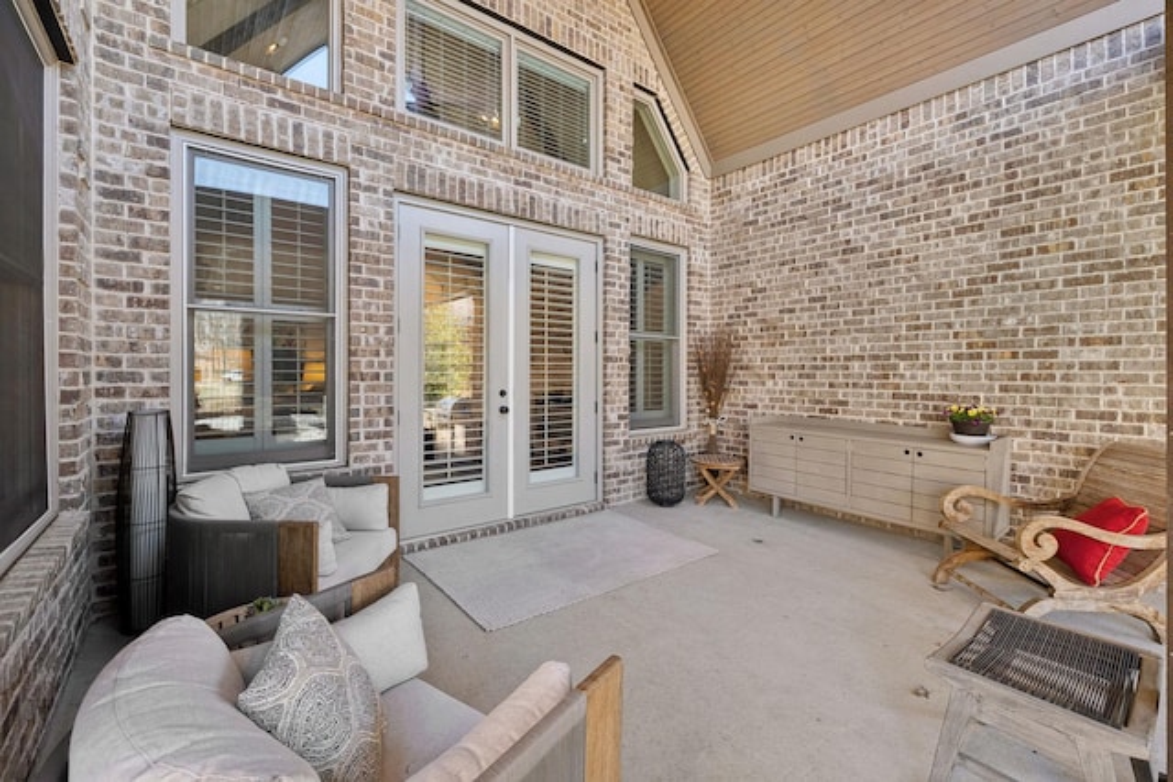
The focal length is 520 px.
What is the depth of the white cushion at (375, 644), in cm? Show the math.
Edge pixels: (338, 633), (417, 586)
Actual size ≈ 26.5 cm
Size in pixels = √((417 - 338)² + (633 - 586)²) = 92 px
Distance from the camera = focal length · actual size / size in pixels = 520 · 26.5 / 92 = 149.8 cm
